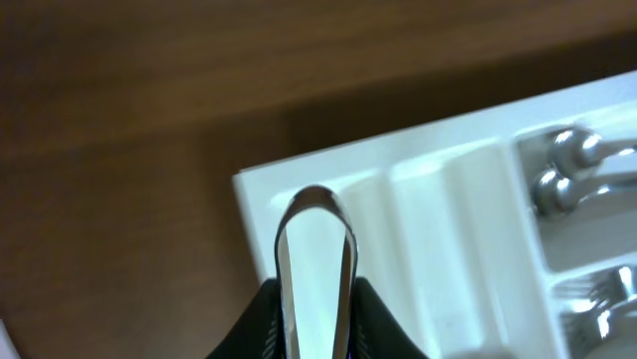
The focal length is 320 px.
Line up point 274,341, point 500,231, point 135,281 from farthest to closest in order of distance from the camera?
1. point 135,281
2. point 500,231
3. point 274,341

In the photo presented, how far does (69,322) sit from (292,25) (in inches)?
11.39

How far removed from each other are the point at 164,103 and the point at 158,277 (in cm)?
13.6

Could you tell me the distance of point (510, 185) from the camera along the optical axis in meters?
0.21

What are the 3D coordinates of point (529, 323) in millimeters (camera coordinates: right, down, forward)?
(149, 102, 228)

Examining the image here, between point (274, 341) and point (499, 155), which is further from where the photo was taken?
point (499, 155)

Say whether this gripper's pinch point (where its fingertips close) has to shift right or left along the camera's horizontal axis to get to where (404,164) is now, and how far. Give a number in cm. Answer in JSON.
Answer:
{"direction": "right", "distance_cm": 5.6}

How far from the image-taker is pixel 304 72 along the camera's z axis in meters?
0.26

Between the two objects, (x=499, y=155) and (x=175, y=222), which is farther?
(x=175, y=222)

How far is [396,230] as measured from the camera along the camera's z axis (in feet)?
0.82

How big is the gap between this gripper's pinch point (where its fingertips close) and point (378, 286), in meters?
0.17

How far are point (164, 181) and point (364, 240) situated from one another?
0.16 m

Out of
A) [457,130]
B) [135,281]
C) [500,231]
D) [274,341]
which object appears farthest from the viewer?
[135,281]

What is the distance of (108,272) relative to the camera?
249 millimetres

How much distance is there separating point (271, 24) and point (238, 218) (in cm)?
15.6

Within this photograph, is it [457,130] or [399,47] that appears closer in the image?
[457,130]

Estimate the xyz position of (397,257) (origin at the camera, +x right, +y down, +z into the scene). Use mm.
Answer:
(60, 60, 250)

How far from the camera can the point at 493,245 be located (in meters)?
0.24

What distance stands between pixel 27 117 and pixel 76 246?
0.353 ft

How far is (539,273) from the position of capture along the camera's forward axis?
8.30 inches

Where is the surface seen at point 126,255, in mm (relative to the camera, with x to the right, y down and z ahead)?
(-150, 58, 249)

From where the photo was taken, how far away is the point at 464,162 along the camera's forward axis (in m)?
0.24

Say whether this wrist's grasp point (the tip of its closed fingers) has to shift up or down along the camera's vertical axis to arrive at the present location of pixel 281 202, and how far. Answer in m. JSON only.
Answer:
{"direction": "up", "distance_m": 0.019}

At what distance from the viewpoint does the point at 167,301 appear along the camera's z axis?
24.9cm

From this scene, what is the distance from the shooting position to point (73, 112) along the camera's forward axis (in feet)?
0.82

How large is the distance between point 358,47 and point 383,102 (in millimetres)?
48

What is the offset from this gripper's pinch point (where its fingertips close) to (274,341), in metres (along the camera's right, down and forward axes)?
(-0.010, 0.004, -0.019)
